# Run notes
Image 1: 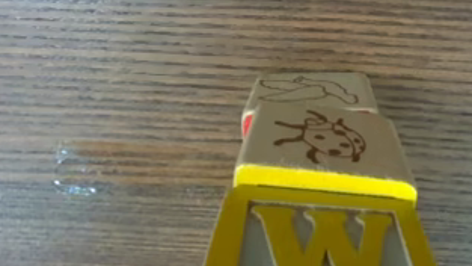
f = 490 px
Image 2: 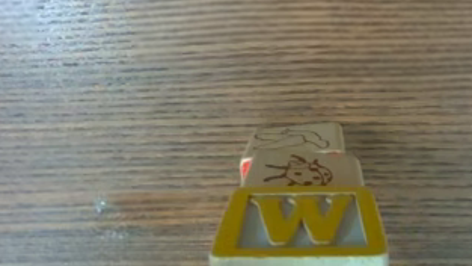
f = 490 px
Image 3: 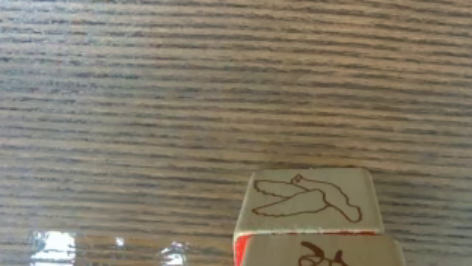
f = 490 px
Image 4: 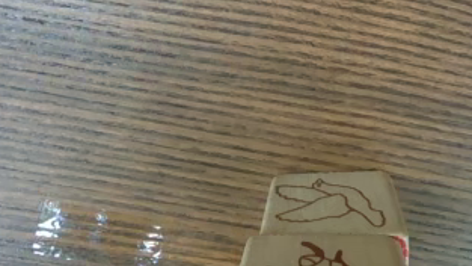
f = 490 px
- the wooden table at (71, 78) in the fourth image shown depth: 12 centimeters
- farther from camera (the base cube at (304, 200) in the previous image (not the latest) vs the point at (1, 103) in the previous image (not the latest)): the point at (1, 103) in the previous image (not the latest)
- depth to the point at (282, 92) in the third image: 12 centimeters
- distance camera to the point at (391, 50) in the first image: 13 centimeters
